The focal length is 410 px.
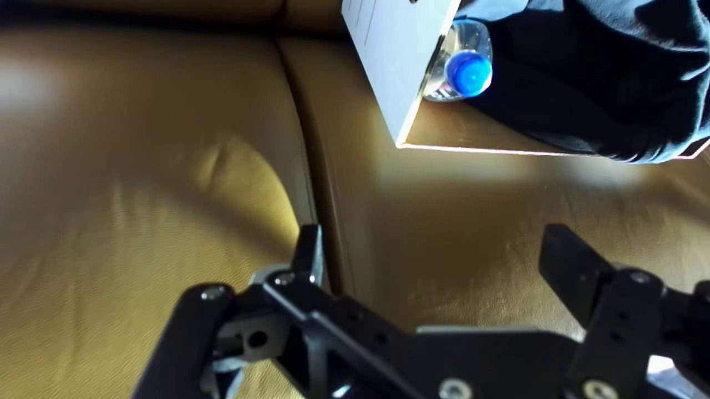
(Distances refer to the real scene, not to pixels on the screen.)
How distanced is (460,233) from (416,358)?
330 millimetres

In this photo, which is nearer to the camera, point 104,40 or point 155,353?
point 155,353

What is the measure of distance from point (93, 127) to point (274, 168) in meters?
0.154

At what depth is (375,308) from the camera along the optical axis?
0.351m

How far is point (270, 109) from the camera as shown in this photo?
1.411ft

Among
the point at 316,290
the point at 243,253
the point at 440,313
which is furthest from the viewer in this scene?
the point at 440,313

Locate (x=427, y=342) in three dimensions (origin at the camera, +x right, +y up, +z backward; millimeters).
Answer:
(15, -31, -87)

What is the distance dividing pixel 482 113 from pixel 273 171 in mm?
241

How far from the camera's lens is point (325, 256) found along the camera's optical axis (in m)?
0.368

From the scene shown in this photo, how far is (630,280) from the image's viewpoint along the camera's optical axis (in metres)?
0.116

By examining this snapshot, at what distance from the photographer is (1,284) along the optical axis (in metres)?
0.265

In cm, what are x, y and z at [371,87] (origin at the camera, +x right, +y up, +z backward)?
(1.6, 13.6, -49.1)

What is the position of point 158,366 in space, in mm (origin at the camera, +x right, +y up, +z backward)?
(-40, -34, -83)

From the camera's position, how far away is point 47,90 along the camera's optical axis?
35.7 cm

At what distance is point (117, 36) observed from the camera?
452 millimetres

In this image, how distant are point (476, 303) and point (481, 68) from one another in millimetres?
202

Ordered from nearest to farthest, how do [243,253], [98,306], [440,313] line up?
[98,306] < [243,253] < [440,313]

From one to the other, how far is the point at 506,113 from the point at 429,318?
0.767ft

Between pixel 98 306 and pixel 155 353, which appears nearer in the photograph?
pixel 155 353

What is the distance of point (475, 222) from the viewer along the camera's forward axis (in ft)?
1.319

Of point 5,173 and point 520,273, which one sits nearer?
point 5,173

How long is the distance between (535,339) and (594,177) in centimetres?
43.0

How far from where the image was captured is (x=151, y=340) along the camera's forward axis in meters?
0.278
